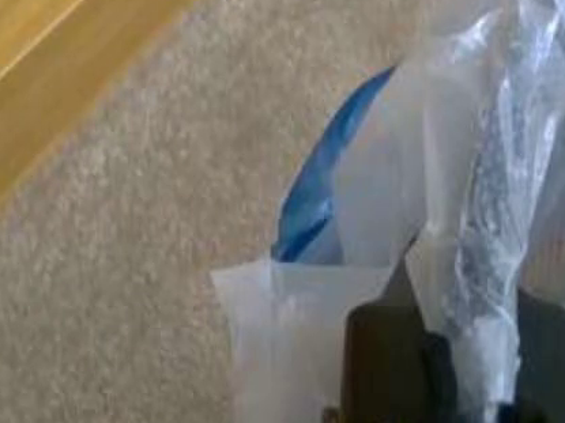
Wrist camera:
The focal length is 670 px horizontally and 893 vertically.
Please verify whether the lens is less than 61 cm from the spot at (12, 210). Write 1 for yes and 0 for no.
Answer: 1
